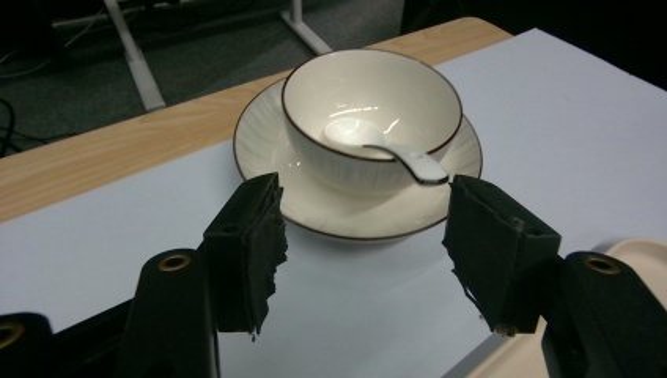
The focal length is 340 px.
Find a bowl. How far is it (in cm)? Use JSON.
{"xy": [368, 87], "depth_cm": 26.1}
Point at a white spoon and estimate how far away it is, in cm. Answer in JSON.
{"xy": [354, 133], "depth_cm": 25.9}
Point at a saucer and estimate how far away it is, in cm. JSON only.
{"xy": [342, 214], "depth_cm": 23.6}
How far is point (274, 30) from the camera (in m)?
1.683
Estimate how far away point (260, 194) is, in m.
0.089
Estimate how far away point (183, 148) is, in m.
0.309
